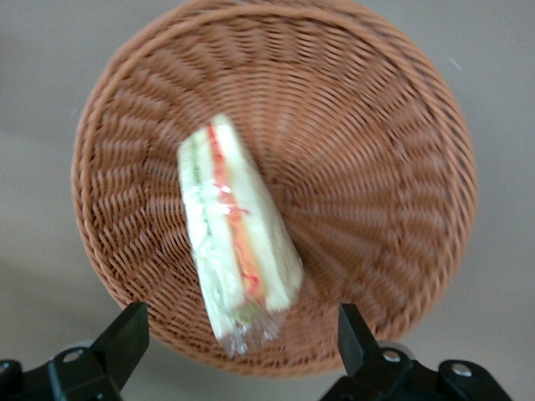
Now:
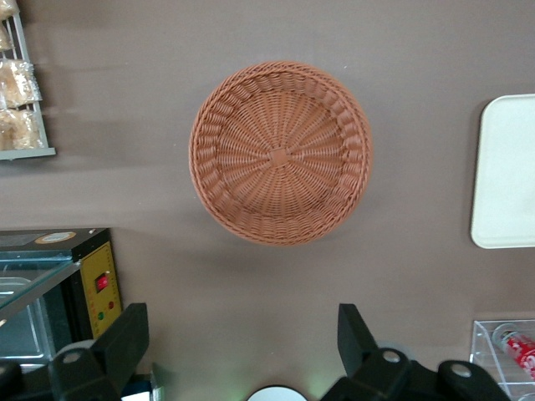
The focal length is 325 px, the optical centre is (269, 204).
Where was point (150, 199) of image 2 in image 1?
[7, 202]
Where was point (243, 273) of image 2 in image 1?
[150, 371]
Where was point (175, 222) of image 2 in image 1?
[46, 256]
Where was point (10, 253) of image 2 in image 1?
out of view
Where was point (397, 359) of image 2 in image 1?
on the gripper
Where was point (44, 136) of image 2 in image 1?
out of view
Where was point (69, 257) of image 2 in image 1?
out of view
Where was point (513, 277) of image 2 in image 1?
out of view
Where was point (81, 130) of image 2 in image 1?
out of view
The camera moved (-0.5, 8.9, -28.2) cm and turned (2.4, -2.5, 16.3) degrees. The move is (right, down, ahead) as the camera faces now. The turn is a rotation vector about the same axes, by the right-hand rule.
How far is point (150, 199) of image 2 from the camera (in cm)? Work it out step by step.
Match in image 1: (7, 202)
Lens distortion: small
Corrected for the turn = (7, 202) rotated by (-2.4, 2.5, -16.3) degrees = (40, 285)
Parallax in x = 40 − 150 = -110 px
Pixels from centre = 40 − 269 = -229 px
Depth = (focal length × move right − pixels from centre × move ahead) ÷ parallax = (325 × (-0.5) − (-229) × (-28.2)) ÷ (-110) = (-162.5 − 6457.8) ÷ (-110) = -6620.3 ÷ (-110) = 60.2 cm
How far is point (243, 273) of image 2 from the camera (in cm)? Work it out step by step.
Match in image 1: (150, 371)
Lens distortion: small
Corrected for the turn = (150, 371) rotated by (-2.4, 2.5, -16.3) degrees = (217, 412)
Parallax in y = 412 − 273 = 139 px
Pixels from centre = 412 − 204 = 208 px
Depth = (focal length × move down − pixels from centre × move ahead) ÷ parallax = (325 × 8.9 − 208 × (-28.2)) ÷ 139 = (2892.5 − (-5865.6)) ÷ 139 = 8758.1 ÷ 139 = 63.0 cm
